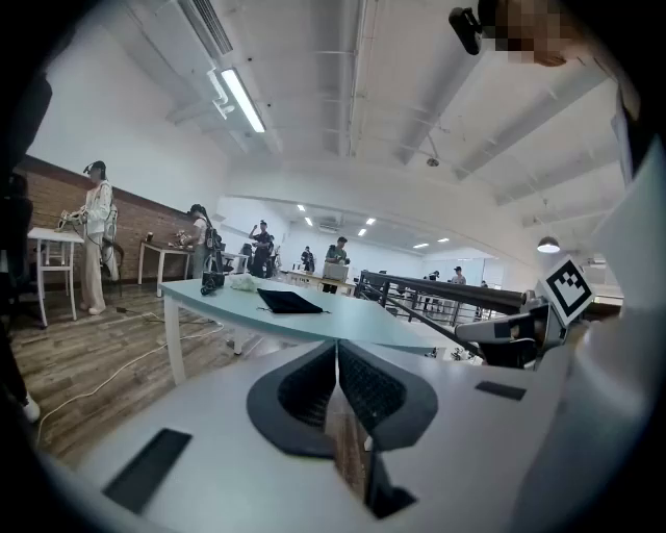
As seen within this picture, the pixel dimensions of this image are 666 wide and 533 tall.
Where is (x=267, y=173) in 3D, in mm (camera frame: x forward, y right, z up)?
(3065, -1478, 2051)

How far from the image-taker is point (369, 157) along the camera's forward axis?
3014 millimetres

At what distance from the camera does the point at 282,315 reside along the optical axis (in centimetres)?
58.5

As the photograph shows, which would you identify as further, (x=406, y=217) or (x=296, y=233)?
(x=296, y=233)

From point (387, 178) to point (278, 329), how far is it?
353.3 centimetres

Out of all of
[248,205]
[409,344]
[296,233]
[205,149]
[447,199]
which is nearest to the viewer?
[409,344]

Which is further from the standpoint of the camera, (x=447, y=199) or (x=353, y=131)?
(x=447, y=199)

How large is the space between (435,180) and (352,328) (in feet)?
13.097

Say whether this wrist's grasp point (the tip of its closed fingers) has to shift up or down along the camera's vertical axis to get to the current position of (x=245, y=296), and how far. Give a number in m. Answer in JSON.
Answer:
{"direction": "down", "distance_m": 0.098}

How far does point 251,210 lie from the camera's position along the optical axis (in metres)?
4.633

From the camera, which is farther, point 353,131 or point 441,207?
point 441,207

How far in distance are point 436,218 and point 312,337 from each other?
3.698 metres

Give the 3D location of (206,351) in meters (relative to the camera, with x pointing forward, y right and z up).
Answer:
(1.068, -1.140, -0.773)

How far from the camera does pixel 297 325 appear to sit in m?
0.530

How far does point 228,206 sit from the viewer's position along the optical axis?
11.560 feet

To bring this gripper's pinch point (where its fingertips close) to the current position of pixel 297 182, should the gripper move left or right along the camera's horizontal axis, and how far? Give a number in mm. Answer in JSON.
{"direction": "left", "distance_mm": 794}

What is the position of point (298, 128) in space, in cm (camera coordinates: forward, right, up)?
(232.6, -66.7, 252.9)

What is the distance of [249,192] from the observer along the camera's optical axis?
307.5 cm

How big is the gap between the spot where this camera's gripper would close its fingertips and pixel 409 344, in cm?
56.6

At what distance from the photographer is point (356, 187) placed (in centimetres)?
303.6

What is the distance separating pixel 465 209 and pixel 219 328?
5.204m

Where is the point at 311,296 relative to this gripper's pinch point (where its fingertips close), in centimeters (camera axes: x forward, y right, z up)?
(94.8, -16.3, -16.1)

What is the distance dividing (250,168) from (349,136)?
232.5cm

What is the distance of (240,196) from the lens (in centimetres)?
313.5

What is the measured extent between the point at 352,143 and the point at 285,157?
60.11 inches

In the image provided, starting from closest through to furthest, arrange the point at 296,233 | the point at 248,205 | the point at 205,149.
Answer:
the point at 205,149, the point at 248,205, the point at 296,233

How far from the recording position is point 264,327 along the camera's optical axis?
0.492m
